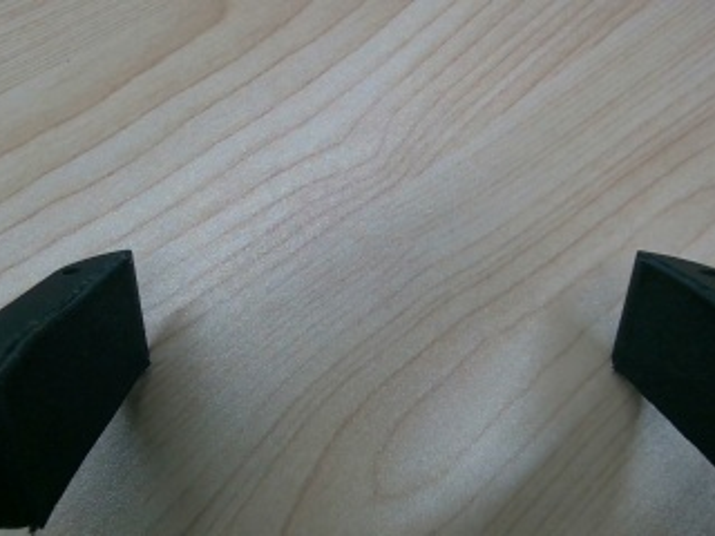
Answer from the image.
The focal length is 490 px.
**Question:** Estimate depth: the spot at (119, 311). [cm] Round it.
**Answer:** 7

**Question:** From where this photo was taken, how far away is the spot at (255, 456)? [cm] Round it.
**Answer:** 9

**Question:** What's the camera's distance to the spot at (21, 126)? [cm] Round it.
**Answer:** 11

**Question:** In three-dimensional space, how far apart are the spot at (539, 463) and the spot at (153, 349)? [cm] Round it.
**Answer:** 8

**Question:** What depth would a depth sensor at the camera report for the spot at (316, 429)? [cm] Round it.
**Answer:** 9

